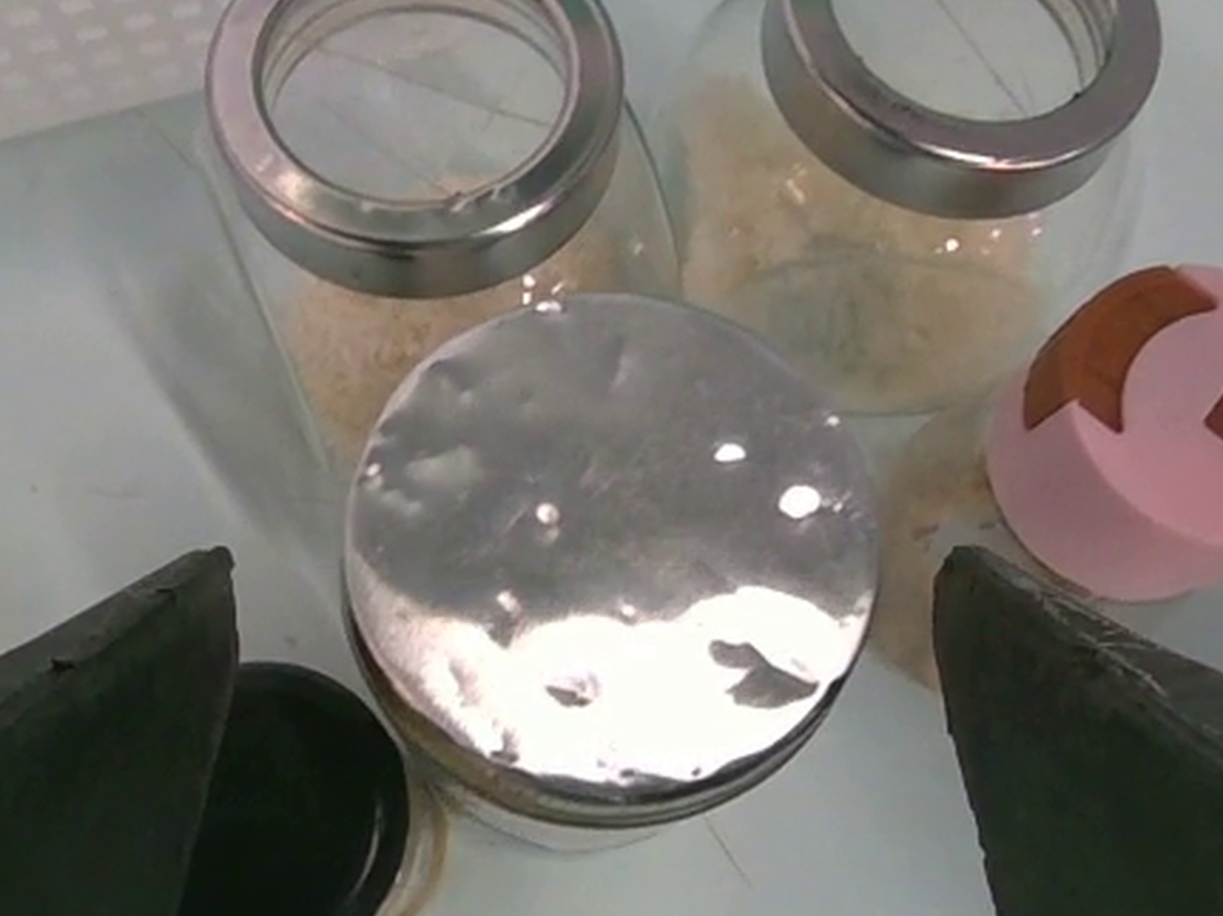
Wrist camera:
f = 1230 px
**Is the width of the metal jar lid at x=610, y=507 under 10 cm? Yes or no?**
yes

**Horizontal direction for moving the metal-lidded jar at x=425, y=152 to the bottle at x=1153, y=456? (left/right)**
right

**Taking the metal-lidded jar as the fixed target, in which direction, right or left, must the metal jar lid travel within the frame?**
left

